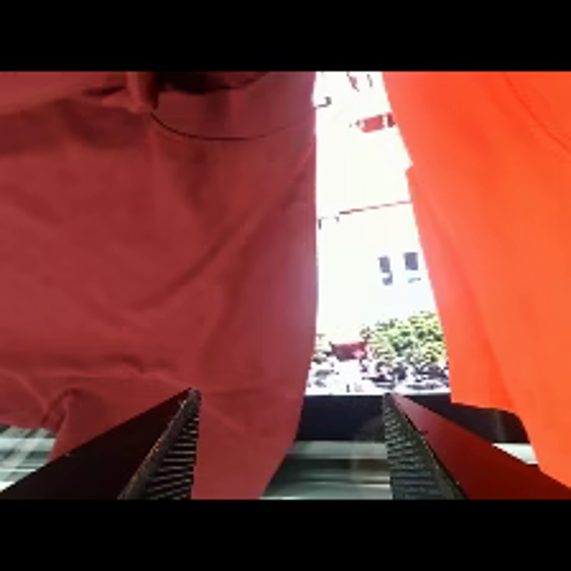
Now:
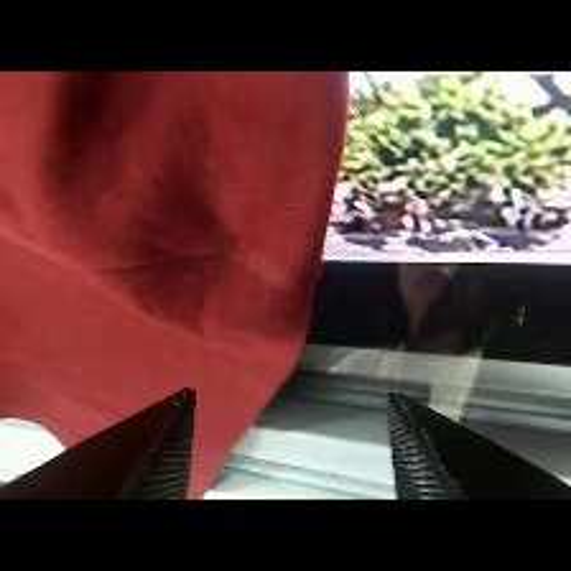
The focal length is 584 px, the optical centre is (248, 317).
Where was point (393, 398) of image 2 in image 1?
on the gripper
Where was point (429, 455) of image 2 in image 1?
on the gripper
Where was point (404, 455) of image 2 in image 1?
on the gripper
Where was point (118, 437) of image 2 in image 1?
on the gripper
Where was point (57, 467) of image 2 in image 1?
on the gripper
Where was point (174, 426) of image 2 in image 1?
on the gripper
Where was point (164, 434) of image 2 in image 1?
on the gripper
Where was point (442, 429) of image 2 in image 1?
on the gripper
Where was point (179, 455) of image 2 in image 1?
on the gripper
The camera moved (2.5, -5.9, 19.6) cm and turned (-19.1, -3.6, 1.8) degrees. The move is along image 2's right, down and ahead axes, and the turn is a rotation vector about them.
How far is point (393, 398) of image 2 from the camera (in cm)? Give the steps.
Match in image 1: it moves with the camera, so can't triangulate
Depth by eye ≈ 16.7 cm
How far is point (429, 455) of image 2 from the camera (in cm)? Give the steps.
Match in image 1: it moves with the camera, so can't triangulate
Depth by eye ≈ 13.4 cm
